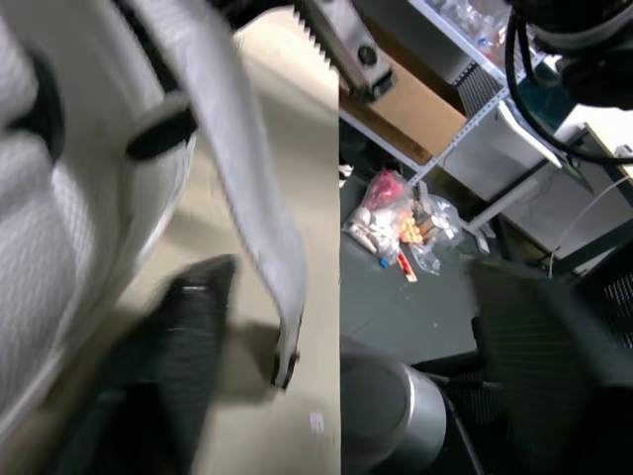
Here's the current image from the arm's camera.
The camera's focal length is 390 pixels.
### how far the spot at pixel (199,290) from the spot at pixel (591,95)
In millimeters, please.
Approx. 288 mm

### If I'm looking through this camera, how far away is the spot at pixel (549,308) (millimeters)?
Approx. 70 mm

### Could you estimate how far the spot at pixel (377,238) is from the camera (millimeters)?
Approx. 1381 mm

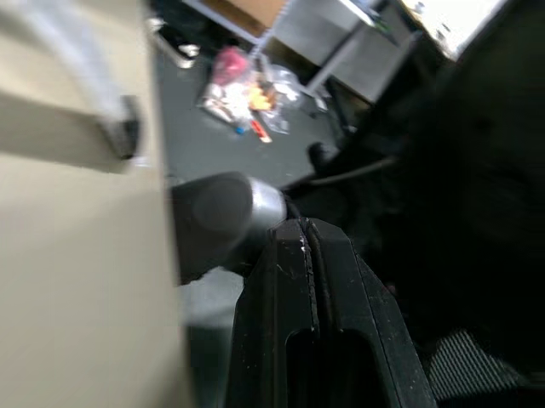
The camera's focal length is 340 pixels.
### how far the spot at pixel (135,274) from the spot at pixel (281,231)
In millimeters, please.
Approx. 56 mm

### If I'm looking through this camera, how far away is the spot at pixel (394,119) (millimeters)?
Approx. 447 mm

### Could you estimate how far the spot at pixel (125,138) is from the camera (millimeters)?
Approx. 127 mm

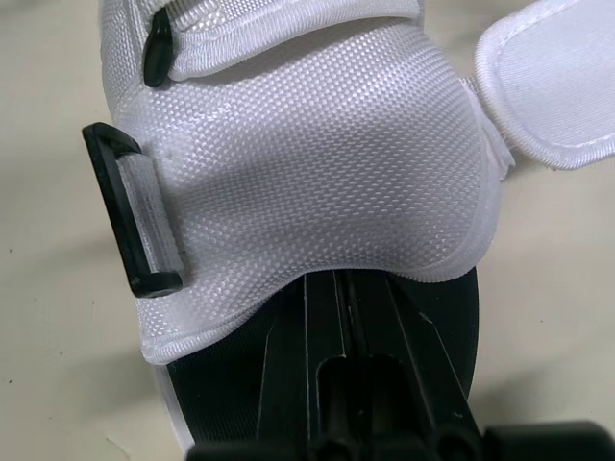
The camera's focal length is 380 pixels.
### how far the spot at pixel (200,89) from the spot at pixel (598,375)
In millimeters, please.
Approx. 160 mm

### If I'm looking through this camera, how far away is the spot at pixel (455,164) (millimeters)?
Approx. 80 mm

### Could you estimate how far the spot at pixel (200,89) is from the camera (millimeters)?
Approx. 78 mm

